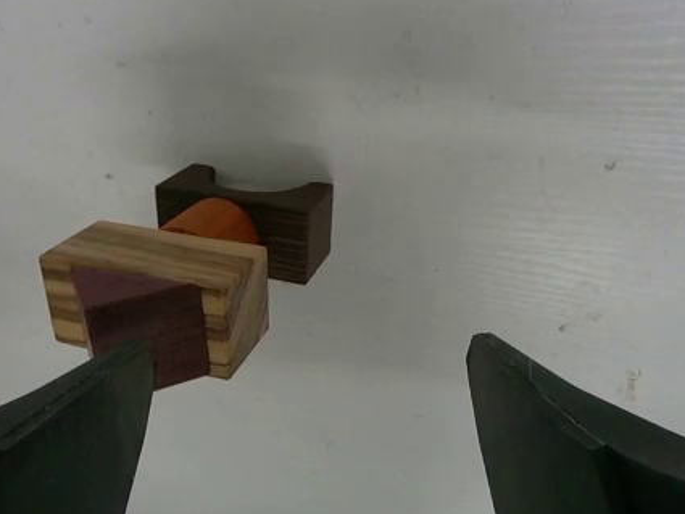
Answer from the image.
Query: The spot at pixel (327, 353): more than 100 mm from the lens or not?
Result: yep
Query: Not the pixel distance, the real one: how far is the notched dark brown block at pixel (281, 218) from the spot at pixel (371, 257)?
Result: about 45 mm
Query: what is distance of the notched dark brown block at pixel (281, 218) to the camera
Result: about 217 mm
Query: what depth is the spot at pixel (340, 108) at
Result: about 225 mm
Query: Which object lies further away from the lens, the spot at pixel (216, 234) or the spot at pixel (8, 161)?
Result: the spot at pixel (8, 161)
